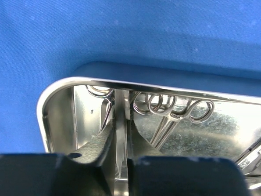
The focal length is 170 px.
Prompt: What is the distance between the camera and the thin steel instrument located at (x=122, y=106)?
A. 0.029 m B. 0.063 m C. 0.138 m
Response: C

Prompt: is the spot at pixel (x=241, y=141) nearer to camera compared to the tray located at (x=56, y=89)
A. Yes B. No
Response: B

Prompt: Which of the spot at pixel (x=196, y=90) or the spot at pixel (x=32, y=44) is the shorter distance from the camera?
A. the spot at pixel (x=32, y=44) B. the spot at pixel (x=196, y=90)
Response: B

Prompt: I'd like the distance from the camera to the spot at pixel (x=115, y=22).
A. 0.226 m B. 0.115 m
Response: B

